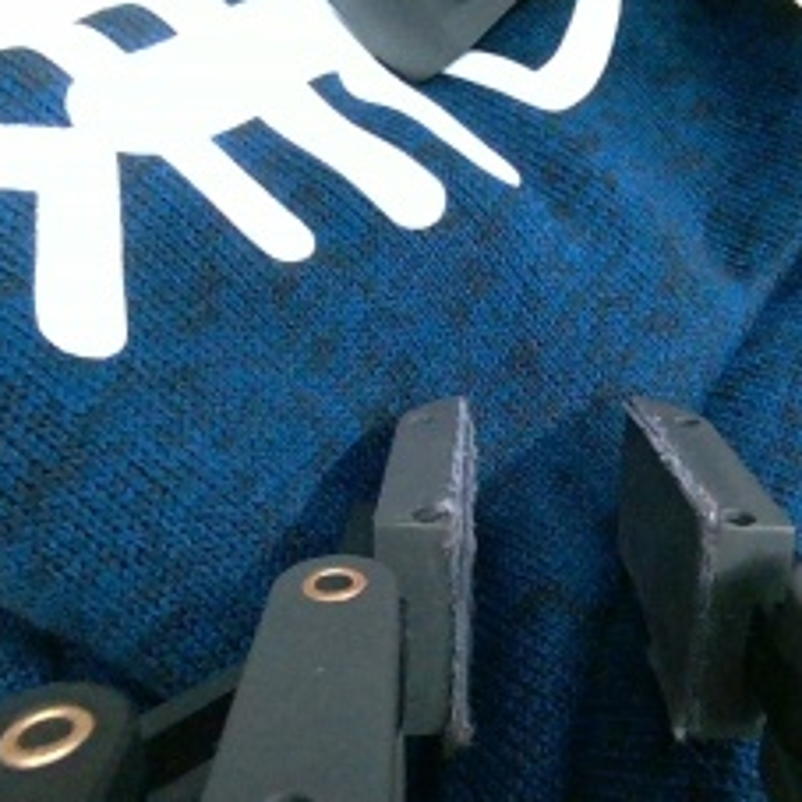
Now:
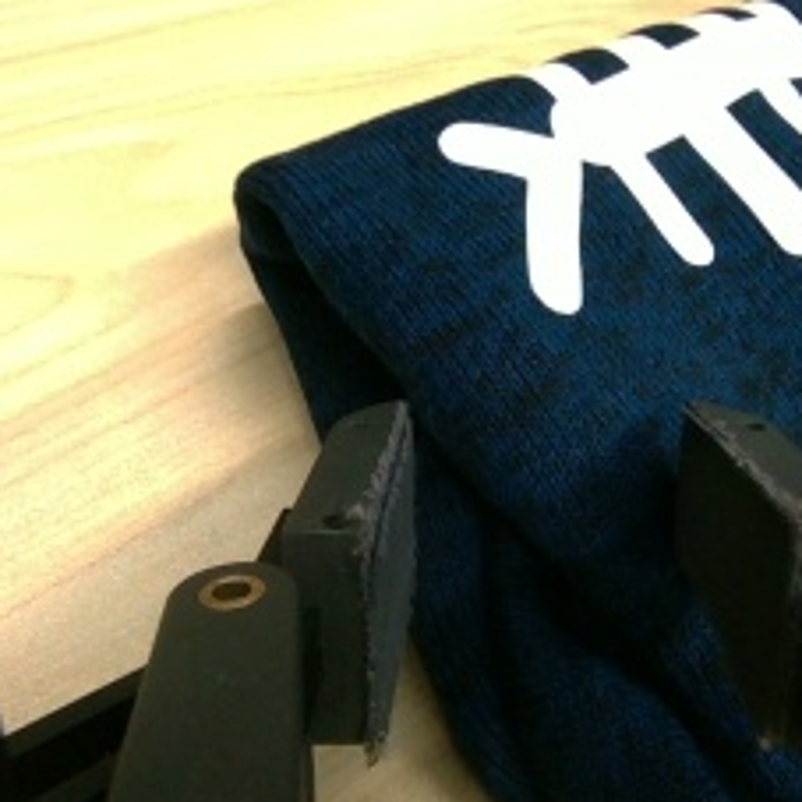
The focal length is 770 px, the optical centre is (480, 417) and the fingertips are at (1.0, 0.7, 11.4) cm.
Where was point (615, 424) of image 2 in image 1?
[187, 486]
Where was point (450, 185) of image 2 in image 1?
out of view
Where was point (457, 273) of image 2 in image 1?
out of view
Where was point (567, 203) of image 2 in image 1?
[100, 216]
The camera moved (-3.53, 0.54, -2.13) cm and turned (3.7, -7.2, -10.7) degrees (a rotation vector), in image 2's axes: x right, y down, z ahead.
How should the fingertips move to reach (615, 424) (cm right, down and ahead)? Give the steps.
In image 1: (187, 486)
Lens distortion: small
With the camera's turn undone = (187, 486) rotated by (-3.7, 7.2, 10.7) degrees = (280, 487)
Parallax in x = 280 - 615 = -335 px
Pixels from centre = 280 - 480 = -200 px
Depth = (focal length · move right - pixels from centre · move ahead) / parallax = (770 · (-3.53) - (-200) · (-2.13)) / (-335) = (-2718.1 - 426) / (-335) = -3144.1 / (-335) = 9.4 cm
Right of the camera = (x - centre x) · depth / focal length = (615 - 480) · 9.4 / 770 = 1.6 cm
Down from the camera = (y - centre y) · depth / focal length = (424 - 417) · 9.4 / 770 = 0.1 cm
Offset = (right, down, depth) - fingertips = (1.6, 0.1, 9.4) - (1.0, 0.7, 11.4) = (0.6, -0.6, -2.0) cm
Would closing now pinch that exact spot? maybe
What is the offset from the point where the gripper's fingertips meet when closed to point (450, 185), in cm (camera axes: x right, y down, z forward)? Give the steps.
In image 1: out of view, so can't triangulate
Depth ≈ 10.1 cm
Right of the camera = (x - centre x) · depth / focal length = (450 - 480) · 10.1 / 770 = -0.4 cm
Down from the camera = (y - centre y) · depth / focal length = (185 - 417) · 10.1 / 770 = -3.0 cm
Offset = (right, down, depth) - fingertips = (-0.4, -3.0, 10.1) - (1.0, 0.7, 11.4) = (-1.4, -3.7, -1.3) cm
Would closing now pinch that exact spot? no
